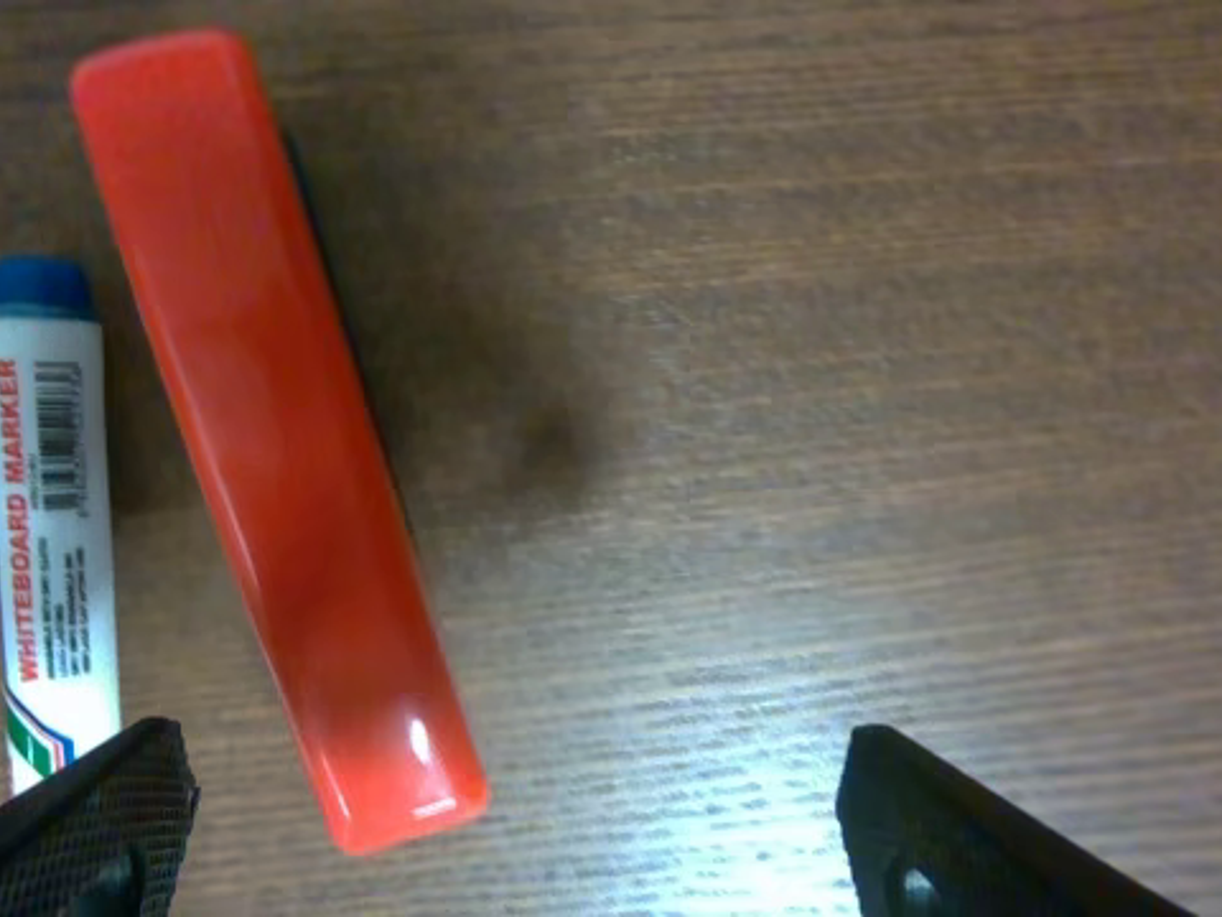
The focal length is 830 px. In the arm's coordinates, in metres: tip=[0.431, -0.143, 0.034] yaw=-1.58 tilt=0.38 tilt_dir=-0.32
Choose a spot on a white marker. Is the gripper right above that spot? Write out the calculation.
White marker: pixel (36, 334)
Spot straight below the gripper: (488, 649)
Gap right in the image ≈ -0.063 m
Gap up in the image ≈ 0.049 m
Image right, in the arm's axes = (cos(yaw), sin(yaw)) = (cos(-1.58), sin(-1.58)) = (-0.009, -1.000)
Image up, in the arm's axes = (-sin(yaw), cos(yaw)) = (1.000, -0.009)
Move = gap right × image right + gap up × image up = -0.063 × (-0.009, -1.000) + 0.049 × (1.000, -0.009) = (0.050, 0.063) m
Goal = tip + move = (0.431, -0.143) + (0.050, 0.063) = (0.481, -0.080) m
Distance to move = √(0.050² + 0.063²) = 0.080 m
Lined up (within 0.02 m)? 0.080 ≥ 0.02, so no
